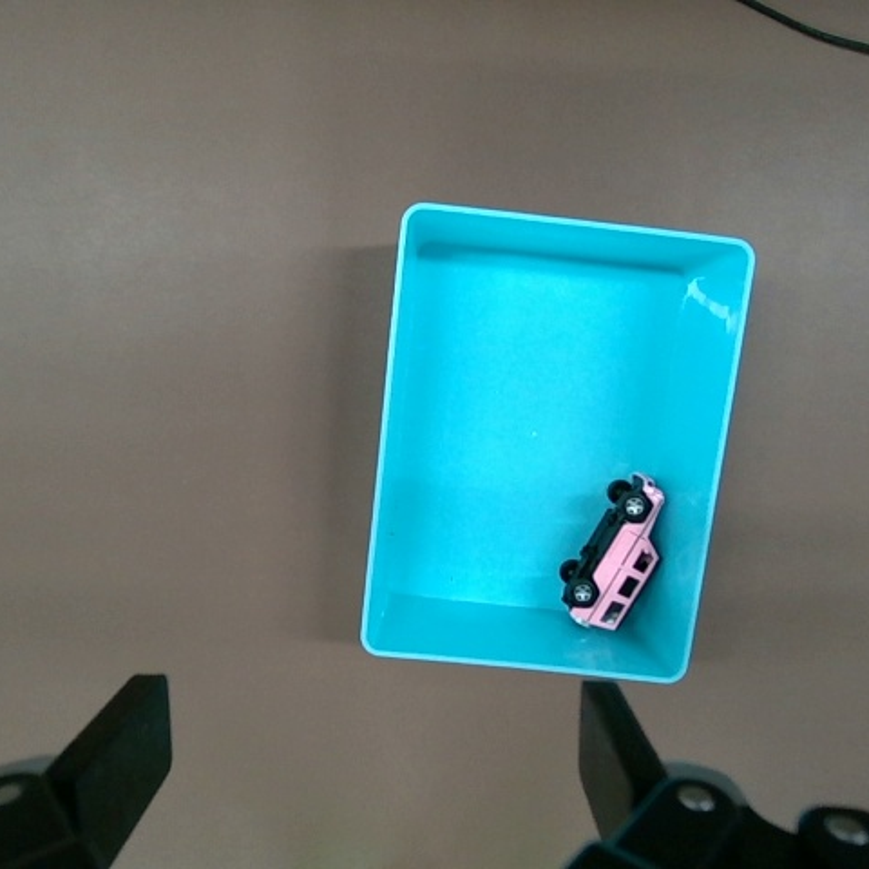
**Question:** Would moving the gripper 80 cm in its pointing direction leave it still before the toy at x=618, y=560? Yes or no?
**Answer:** No

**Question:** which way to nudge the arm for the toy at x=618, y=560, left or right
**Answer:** Right

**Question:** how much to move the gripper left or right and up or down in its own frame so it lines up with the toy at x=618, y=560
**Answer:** Right 16.5 cm, down 8.3 cm

